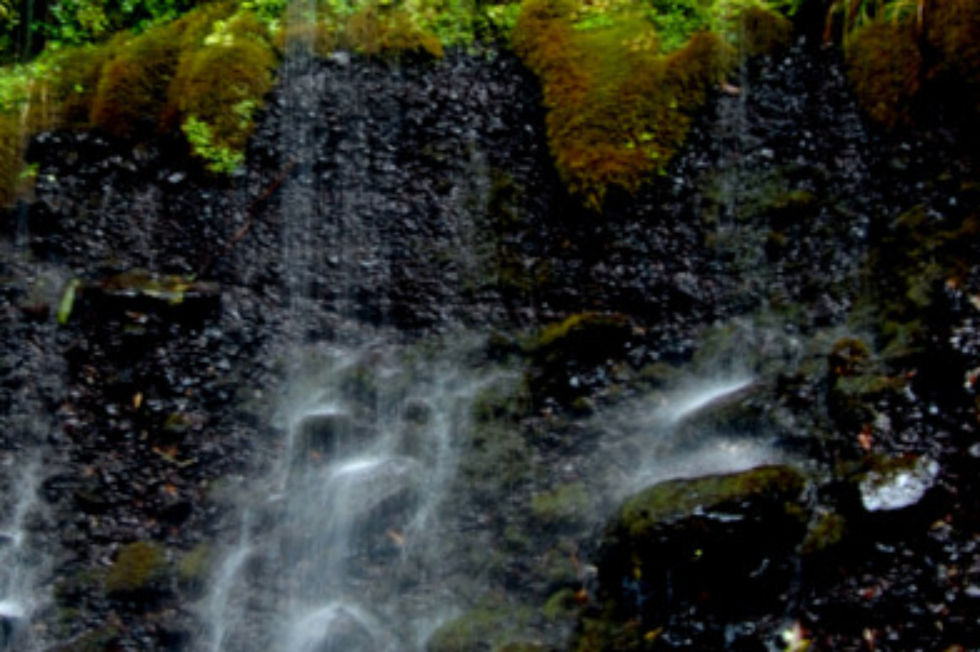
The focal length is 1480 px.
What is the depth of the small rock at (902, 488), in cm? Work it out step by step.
Endpoints: (856, 484), (935, 484)
Physical span ≈ 27.9 cm
Apparent span = 935 − 856 = 79 px
Distance from the camera = focal length × physical span / apparent span = 1480 × 27.9 / 79 = 522.7 cm
